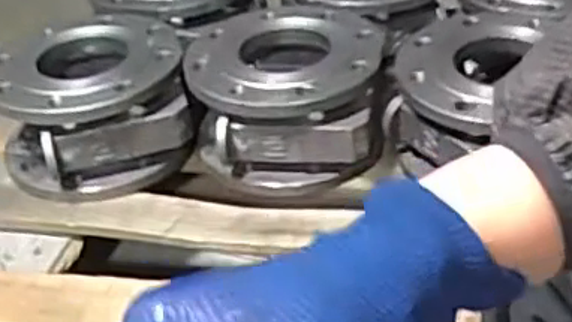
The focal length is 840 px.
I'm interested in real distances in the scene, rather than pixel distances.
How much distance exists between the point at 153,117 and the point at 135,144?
0.04 metres

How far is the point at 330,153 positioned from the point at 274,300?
0.61 metres

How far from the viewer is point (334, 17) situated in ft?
3.23

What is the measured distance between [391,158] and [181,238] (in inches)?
9.63

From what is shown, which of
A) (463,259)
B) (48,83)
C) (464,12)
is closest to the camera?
(463,259)

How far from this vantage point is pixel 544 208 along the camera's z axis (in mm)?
278

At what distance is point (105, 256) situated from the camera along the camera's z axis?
98.9 centimetres

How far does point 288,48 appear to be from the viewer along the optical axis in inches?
39.43

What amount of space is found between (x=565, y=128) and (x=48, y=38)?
765mm

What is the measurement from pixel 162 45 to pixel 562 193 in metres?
0.72

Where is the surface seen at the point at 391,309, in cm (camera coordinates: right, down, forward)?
(3.4, 4.7, 26.8)

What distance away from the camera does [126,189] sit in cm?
91.0

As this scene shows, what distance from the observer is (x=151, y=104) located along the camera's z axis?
87.4 centimetres

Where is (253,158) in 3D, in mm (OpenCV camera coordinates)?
(-33, -3, 880)

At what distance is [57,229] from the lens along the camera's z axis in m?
0.88

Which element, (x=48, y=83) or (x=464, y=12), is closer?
(x=48, y=83)

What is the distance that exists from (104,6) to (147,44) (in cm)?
12.8

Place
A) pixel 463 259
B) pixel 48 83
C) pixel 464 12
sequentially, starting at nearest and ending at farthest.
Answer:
1. pixel 463 259
2. pixel 48 83
3. pixel 464 12

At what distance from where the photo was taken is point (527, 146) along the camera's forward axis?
0.971 ft

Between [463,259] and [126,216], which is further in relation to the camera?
[126,216]

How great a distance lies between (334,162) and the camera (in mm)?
883

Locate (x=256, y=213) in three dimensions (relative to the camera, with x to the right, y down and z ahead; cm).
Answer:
(-3.1, 5.5, 90.0)

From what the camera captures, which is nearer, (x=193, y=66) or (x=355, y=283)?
(x=355, y=283)
